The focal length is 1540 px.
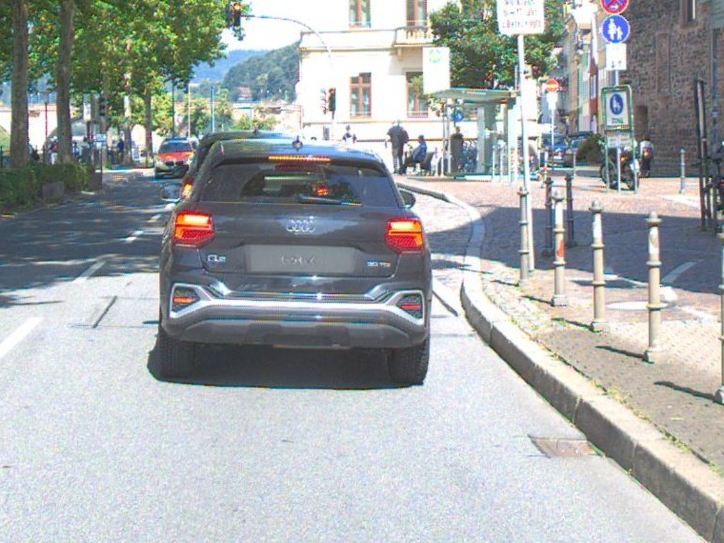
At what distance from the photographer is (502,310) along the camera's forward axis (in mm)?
12701

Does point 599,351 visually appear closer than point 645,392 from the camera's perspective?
No

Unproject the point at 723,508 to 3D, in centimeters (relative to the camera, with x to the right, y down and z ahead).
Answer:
(144, 90, 632)

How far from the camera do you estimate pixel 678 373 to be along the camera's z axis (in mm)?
9259

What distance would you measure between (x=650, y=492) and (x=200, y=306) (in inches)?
130

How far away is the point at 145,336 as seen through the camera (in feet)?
39.6

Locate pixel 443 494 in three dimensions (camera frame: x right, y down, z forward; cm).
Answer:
(36, 95, 702)

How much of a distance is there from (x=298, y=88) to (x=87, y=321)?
201ft

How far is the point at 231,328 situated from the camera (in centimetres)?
942

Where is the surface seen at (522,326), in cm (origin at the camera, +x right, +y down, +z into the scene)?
(121, 39, 1176)

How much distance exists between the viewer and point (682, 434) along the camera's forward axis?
755cm

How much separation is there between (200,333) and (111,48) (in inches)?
2621

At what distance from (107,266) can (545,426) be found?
33.5 feet

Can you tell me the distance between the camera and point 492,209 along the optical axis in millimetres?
28386

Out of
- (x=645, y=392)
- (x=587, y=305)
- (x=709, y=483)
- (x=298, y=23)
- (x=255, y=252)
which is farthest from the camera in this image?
(x=298, y=23)

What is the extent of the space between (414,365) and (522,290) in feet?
13.8

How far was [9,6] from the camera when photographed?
147 feet

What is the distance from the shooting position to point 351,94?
73.6 metres

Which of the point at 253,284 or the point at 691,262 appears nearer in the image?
the point at 253,284

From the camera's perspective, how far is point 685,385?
887 centimetres

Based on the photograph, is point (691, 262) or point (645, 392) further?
point (691, 262)

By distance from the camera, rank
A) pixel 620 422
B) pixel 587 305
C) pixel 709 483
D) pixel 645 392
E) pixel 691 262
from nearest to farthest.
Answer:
pixel 709 483 → pixel 620 422 → pixel 645 392 → pixel 587 305 → pixel 691 262

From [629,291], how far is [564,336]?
2747mm
